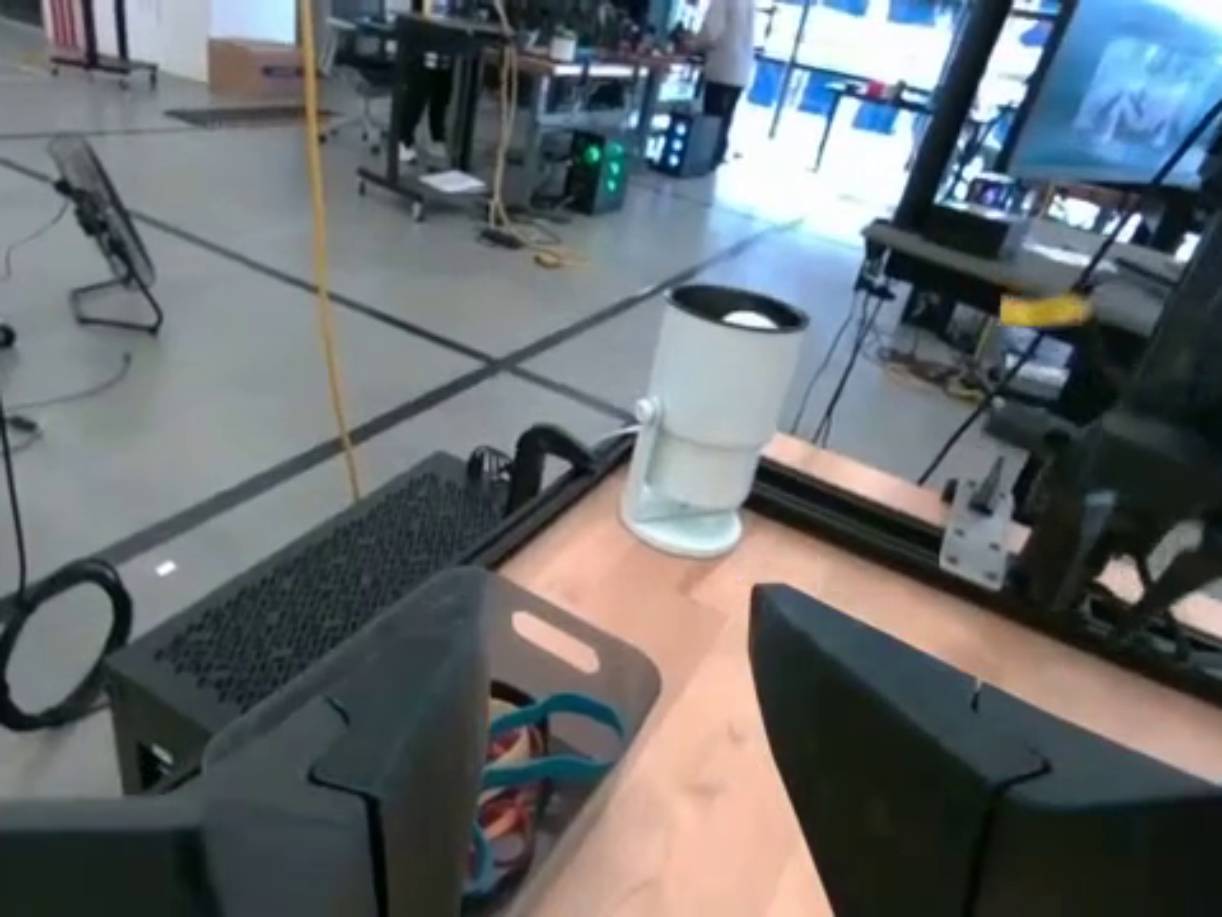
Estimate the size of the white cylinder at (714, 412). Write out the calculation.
Physical size: about 16.9 cm
Opposite edges: (693, 506), (741, 292)
Size in pixels = sqrt((741 - 693)^2 + (506 - 292)^2) = 219 px
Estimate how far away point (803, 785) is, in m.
0.090
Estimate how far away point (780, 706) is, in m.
0.095
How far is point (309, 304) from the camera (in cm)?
319.1
